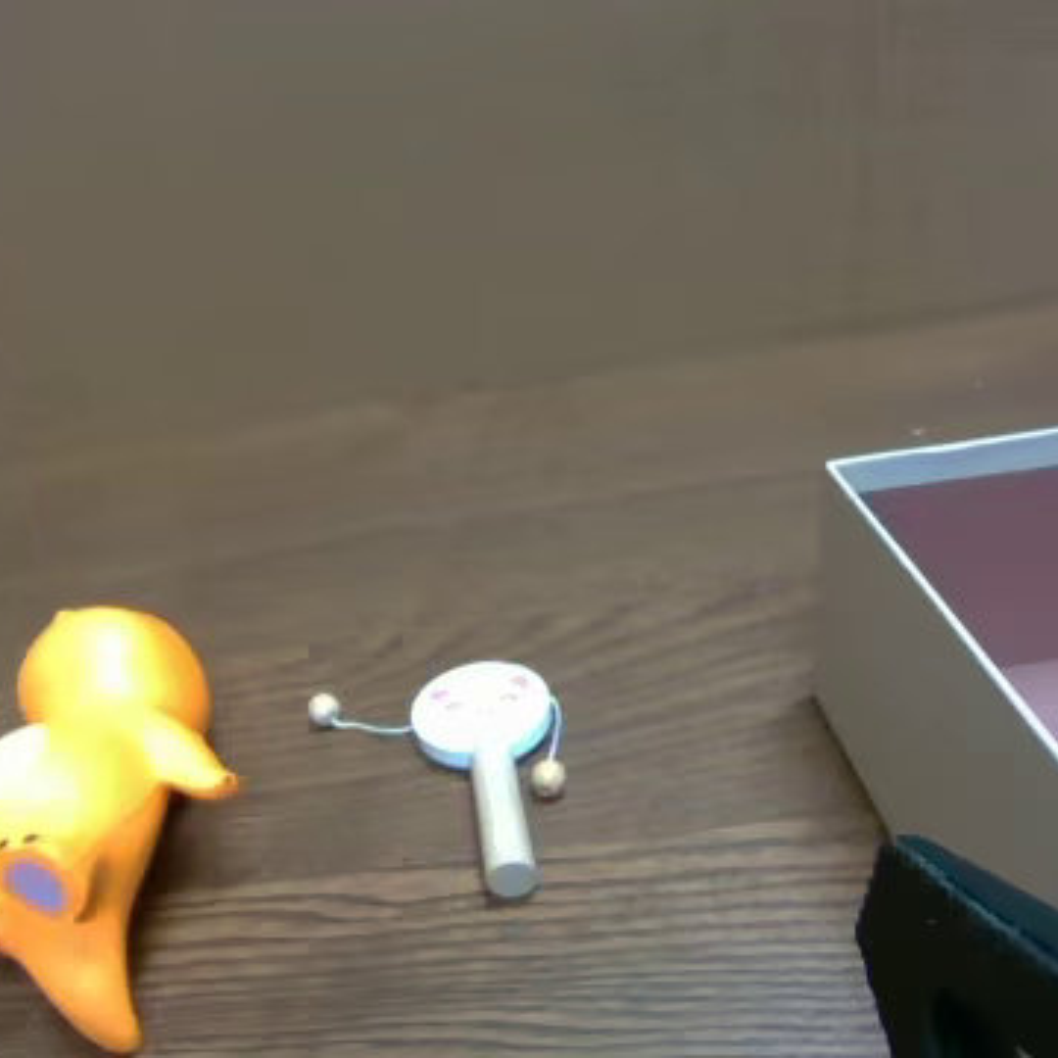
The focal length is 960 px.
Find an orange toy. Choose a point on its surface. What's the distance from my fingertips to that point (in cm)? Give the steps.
Where the fingertips would meet: at (398, 869), depth ≈ 9.5 cm
Orange toy: at (45, 827), depth ≈ 24.3 cm
Ahead = object depth - fingertip depth = 24.3 - 9.5 = 14.8 cm
Right of the fingertips ≈ -9.2 cm
Down from the fingertips ≈ 4.2 cm
Distance = sqrt(ahead^2 + right^2 + down^2) = sqrt(14.8^2 + (-9.2)^2 + 4.2^2) = 17.9 cm
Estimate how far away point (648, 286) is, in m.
0.570
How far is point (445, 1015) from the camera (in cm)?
25.4
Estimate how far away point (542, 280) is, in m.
0.569
